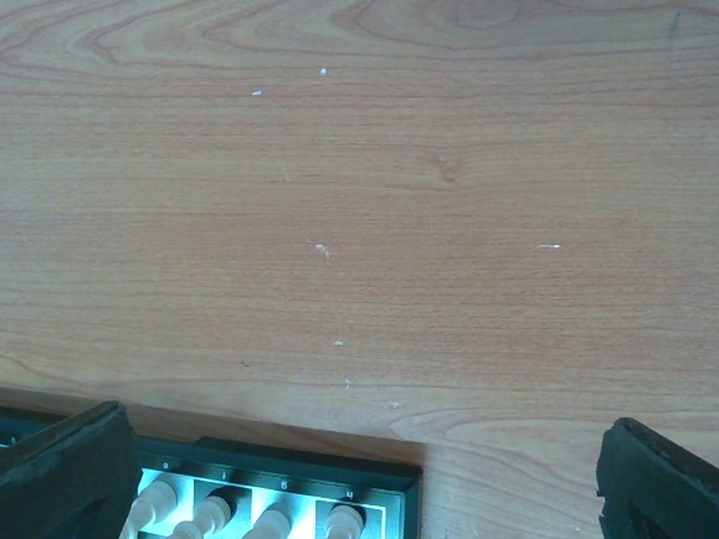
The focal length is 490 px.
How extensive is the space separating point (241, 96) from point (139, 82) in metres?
0.061

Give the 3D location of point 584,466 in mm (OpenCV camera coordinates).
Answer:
(98, 86, 210)

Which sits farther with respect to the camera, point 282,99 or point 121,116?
point 121,116

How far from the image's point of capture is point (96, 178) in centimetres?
26.7

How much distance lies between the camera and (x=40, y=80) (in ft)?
0.899

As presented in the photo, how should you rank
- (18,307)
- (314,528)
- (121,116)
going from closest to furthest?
(314,528), (121,116), (18,307)

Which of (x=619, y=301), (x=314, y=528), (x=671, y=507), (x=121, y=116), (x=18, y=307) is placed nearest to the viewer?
(x=671, y=507)

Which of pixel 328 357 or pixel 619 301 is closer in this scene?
pixel 619 301

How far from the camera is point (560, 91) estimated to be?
0.680ft

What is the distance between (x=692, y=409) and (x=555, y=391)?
0.178 ft

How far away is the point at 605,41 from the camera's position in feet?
0.664

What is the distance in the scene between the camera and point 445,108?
0.720 feet

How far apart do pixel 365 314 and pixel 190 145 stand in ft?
0.414

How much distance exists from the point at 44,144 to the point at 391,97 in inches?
7.88

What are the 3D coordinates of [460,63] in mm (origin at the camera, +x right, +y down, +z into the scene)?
(45, -93, 217)

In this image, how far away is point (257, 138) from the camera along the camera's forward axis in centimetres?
24.2

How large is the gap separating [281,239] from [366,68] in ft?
0.298

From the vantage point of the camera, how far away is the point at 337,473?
0.730 feet

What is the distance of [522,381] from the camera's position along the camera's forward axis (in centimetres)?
21.5

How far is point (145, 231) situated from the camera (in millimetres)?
260

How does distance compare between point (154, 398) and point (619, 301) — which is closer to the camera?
point (619, 301)

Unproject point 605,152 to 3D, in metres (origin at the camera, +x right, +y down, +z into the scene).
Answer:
(0.105, -0.050, 0.204)

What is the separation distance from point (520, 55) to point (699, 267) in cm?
11.7
